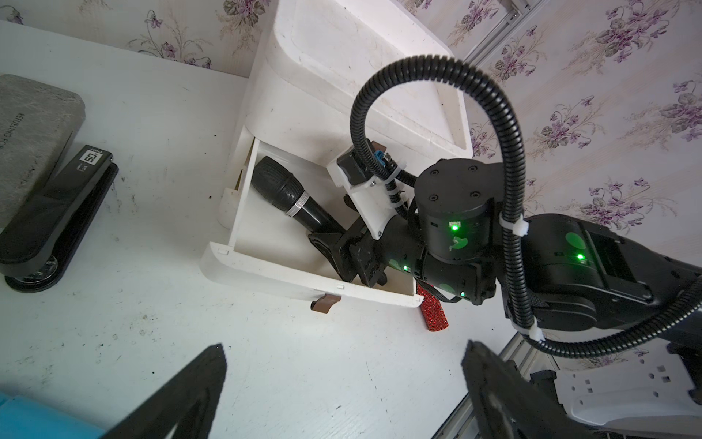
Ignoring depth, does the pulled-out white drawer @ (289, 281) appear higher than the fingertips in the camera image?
yes
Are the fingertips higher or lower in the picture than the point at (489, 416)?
higher
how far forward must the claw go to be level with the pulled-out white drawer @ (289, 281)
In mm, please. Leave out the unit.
98
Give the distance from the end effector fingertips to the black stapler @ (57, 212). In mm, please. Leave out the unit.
311
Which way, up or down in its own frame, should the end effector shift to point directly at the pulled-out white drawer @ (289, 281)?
down
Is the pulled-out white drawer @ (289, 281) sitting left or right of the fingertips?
left
